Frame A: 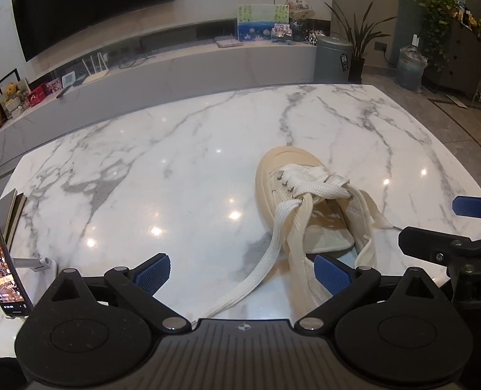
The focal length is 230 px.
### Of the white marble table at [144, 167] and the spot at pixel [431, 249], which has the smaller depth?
spot at pixel [431, 249]

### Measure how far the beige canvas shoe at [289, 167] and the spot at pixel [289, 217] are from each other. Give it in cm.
6.6

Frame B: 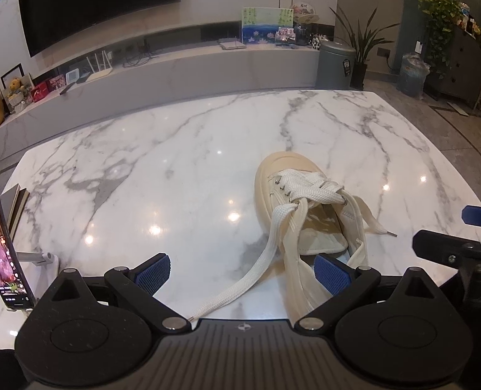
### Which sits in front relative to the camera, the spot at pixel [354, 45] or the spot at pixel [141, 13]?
spot at pixel [141, 13]

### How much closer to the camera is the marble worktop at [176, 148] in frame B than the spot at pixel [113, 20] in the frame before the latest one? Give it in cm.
63.9

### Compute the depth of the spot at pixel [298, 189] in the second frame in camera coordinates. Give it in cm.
21.9

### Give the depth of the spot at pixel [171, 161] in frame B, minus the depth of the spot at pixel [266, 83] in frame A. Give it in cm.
-108.4

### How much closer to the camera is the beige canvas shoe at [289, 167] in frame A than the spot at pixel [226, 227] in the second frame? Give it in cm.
6.5

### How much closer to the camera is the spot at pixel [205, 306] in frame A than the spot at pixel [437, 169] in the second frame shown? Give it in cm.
14.6

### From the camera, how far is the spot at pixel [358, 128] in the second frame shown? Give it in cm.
46.5

